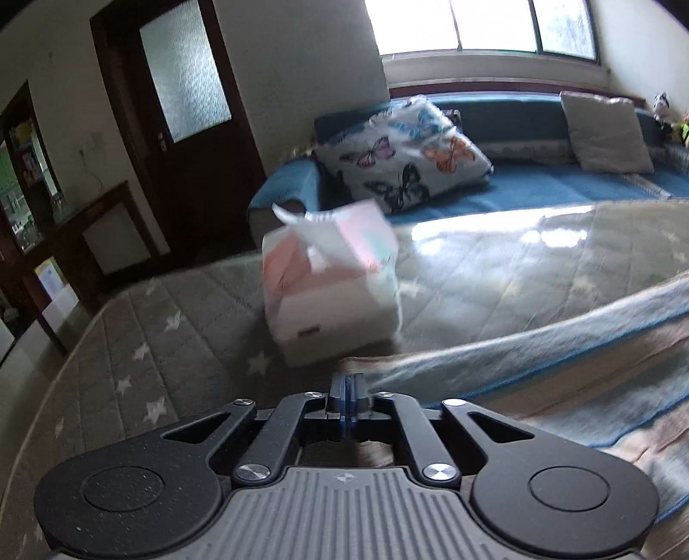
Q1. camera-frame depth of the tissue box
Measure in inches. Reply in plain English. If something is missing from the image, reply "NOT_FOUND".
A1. The tissue box sits 8.0 inches from the camera.

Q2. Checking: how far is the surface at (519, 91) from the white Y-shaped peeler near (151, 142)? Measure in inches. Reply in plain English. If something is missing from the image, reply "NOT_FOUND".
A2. NOT_FOUND

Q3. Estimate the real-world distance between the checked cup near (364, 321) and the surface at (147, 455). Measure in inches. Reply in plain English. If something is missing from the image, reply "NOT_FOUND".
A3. NOT_FOUND

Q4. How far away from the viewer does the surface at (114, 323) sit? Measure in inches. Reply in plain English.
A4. The surface at (114, 323) is at a depth of 13.7 inches.

